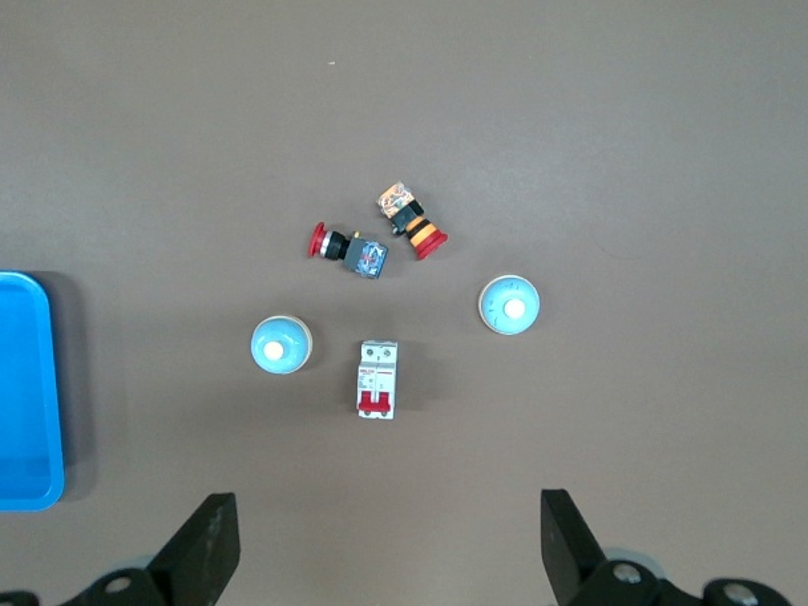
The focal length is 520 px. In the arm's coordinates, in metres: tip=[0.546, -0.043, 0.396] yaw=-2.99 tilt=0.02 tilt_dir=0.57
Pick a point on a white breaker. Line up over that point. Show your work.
White breaker: at (376, 371)
Spot straight below the gripper: (417, 322)
Gap right in the image ≈ -0.038 m
Gap up in the image ≈ -0.040 m
Image right, in the arm's axes = (cos(yaw), sin(yaw)) = (cos(-2.99), sin(-2.99)) = (-0.989, -0.151)
Image up, in the arm's axes = (-sin(yaw), cos(yaw)) = (0.151, -0.989)
Move = gap right × image right + gap up × image up = -0.038 × (-0.989, -0.151) + (-0.040) × (0.151, -0.989) = (0.032, 0.045) m
Target = tip + move = (0.546, -0.043) + (0.032, 0.045) = (0.578, 0.002) m
Distance to move = √(0.032² + 0.045²) = 0.055 m
Lined up already (within 0.02 m)? 0.055 ≥ 0.02, so no
